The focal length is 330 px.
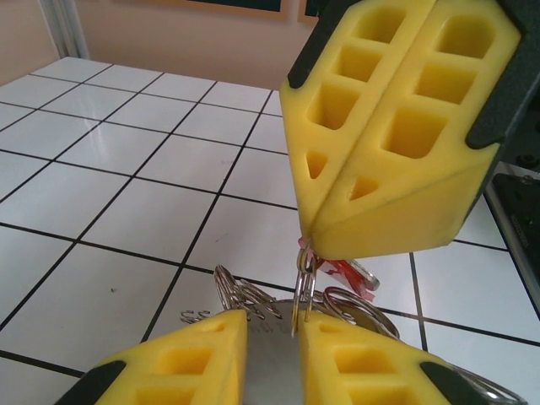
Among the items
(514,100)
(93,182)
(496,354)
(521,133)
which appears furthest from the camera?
(93,182)

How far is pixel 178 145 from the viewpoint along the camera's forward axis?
42.6 centimetres

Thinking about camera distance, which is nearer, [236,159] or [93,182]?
[93,182]

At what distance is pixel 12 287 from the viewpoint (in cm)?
25.8

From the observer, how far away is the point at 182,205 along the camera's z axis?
13.48 inches

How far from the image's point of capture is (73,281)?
266mm

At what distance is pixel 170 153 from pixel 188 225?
5.03 inches

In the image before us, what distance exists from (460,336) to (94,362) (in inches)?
10.53

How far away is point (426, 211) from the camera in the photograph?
0.235 ft

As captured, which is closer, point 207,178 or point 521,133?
point 521,133

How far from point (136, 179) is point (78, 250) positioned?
106mm

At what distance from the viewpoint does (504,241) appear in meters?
0.342

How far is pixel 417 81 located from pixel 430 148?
0.60 inches

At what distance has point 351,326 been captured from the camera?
0.263ft

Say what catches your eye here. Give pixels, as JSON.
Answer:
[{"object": "red-headed key", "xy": [350, 273]}, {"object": "keyring", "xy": [245, 295]}, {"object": "thin silvery split ring", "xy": [303, 283]}]

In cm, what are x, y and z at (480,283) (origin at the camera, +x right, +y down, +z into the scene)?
(19.0, 7.1, 29.6)

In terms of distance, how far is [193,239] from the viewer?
310 millimetres

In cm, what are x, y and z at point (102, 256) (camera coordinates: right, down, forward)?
(-14.3, 4.5, 28.7)
